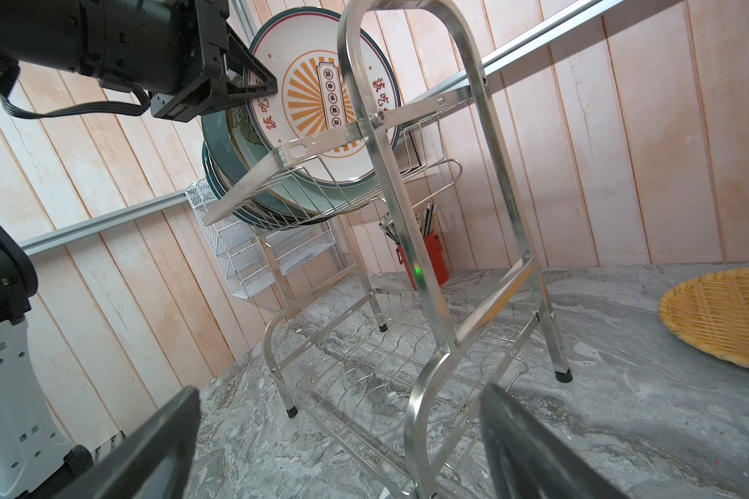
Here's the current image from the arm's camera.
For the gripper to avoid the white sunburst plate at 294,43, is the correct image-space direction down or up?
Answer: down
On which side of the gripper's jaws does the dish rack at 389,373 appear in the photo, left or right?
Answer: right
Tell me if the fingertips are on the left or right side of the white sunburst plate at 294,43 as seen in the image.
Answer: right
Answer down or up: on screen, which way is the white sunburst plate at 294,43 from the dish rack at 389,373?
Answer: up
